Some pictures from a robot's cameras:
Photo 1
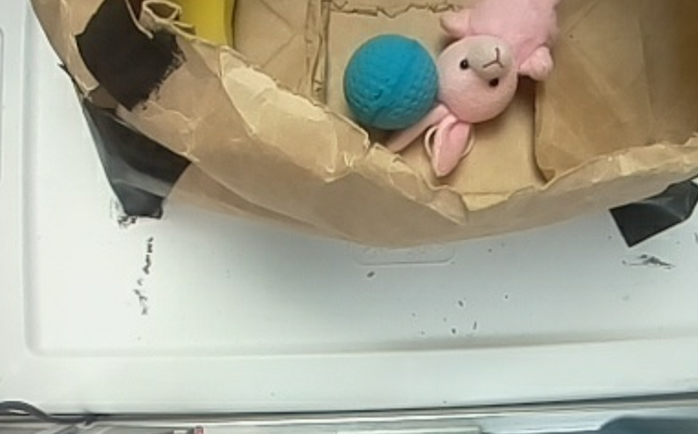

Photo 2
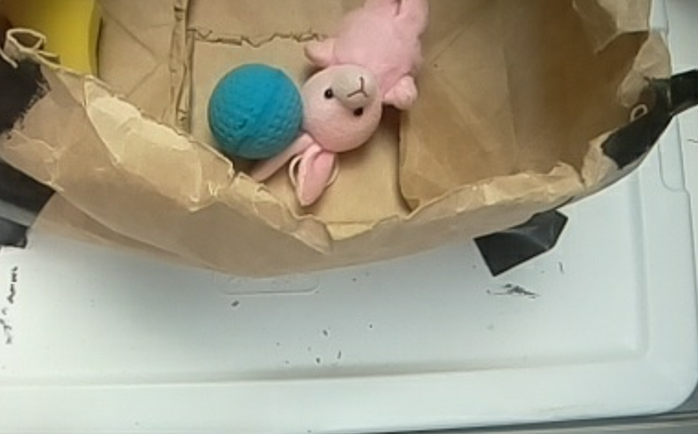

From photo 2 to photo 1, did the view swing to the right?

no

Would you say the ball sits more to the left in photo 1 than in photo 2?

no

